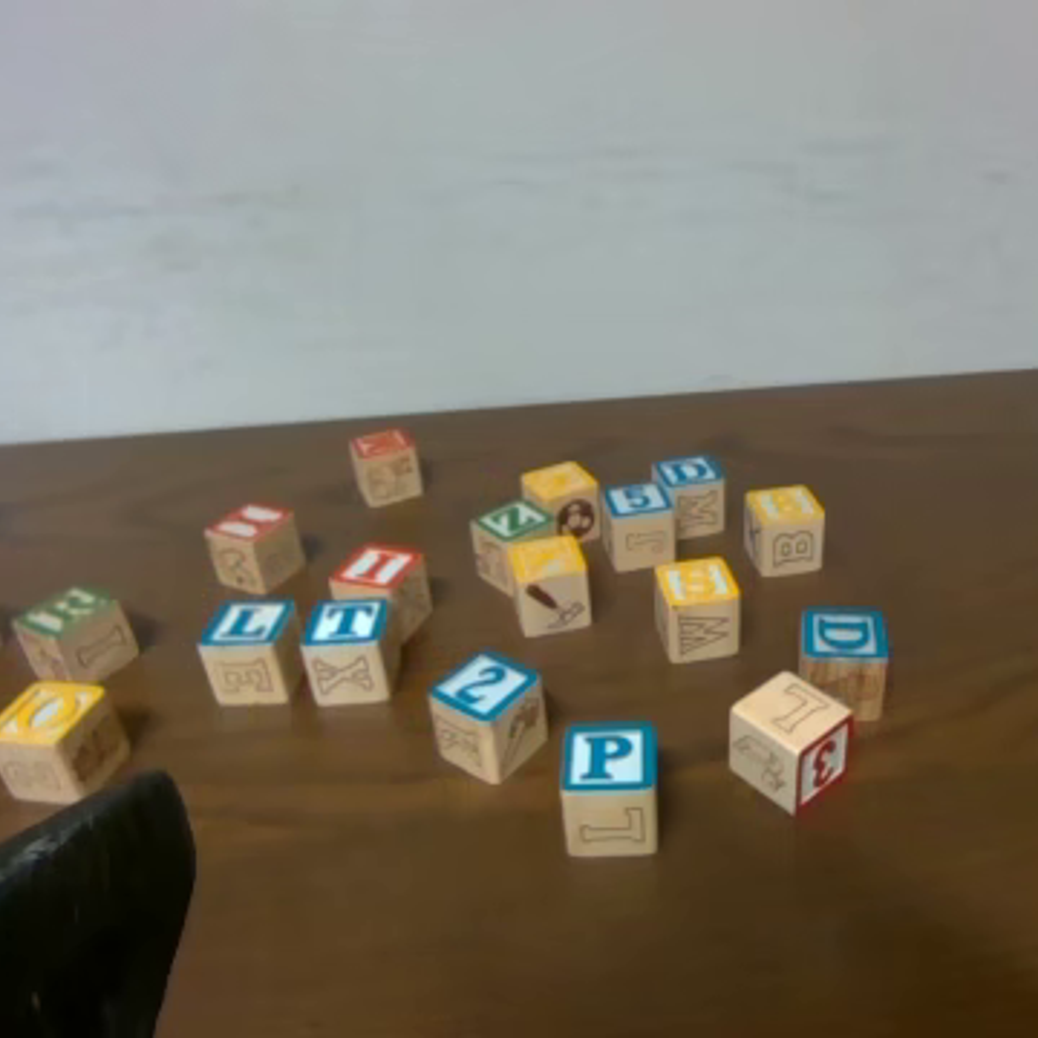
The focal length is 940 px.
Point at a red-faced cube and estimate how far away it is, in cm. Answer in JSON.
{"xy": [788, 722], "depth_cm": 31.0}
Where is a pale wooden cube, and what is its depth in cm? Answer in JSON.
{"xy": [485, 704], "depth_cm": 32.3}
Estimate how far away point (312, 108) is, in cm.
52.4
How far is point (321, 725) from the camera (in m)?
0.36
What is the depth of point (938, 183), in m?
0.58
